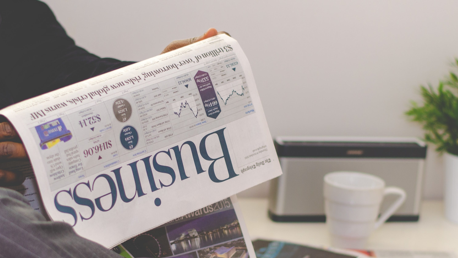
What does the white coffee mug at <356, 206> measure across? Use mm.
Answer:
Side to side, the width of the white coffee mug at <356, 206> is about 103 millimeters.
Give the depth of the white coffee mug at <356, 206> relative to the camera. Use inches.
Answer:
The white coffee mug at <356, 206> lies at roughly 30.8 inches from the camera.
